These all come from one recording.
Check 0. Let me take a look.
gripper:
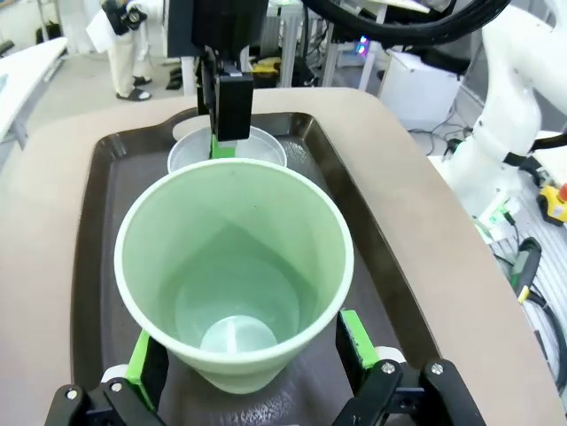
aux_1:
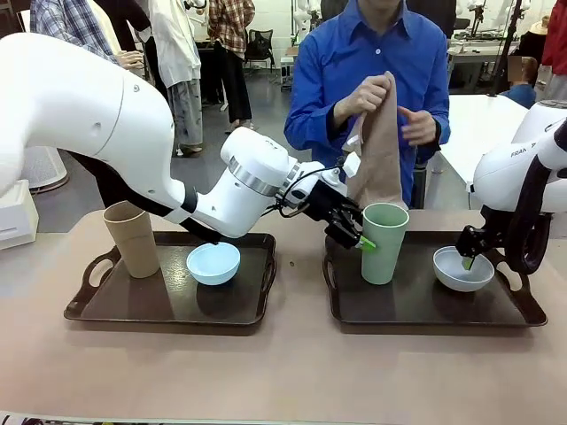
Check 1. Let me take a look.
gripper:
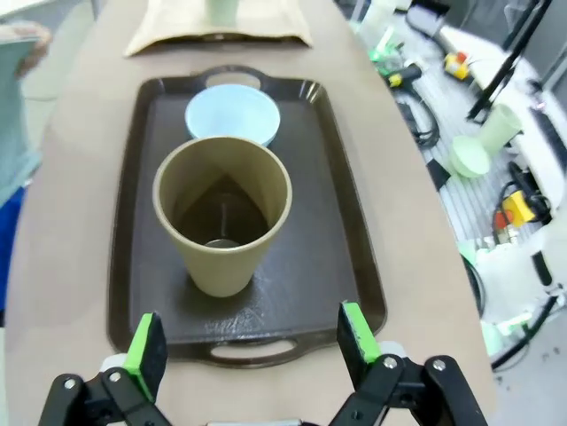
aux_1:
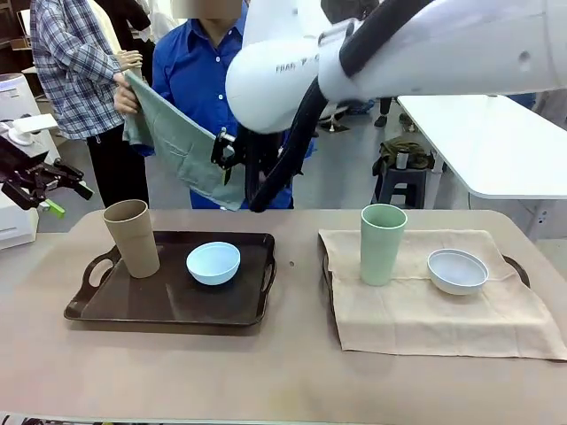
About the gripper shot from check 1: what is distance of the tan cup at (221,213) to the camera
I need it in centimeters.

Approx. 29.6 cm.

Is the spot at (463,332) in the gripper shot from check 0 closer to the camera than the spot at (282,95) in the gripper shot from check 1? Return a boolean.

True

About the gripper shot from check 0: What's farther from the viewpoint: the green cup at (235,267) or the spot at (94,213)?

The spot at (94,213).

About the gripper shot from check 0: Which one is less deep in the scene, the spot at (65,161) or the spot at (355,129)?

The spot at (65,161).

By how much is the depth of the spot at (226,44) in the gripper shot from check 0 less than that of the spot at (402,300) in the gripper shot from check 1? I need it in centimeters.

12.8 cm.

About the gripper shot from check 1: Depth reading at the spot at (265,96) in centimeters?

Approx. 39.6 cm.

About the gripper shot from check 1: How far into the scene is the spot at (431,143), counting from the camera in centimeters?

Approx. 70.4 cm.

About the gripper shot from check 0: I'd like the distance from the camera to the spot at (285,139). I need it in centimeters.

Approx. 41.5 cm.

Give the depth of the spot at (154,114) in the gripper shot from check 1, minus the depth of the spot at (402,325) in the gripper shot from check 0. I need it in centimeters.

17.1 cm.

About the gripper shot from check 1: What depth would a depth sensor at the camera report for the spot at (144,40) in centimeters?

Approx. 49.6 cm.

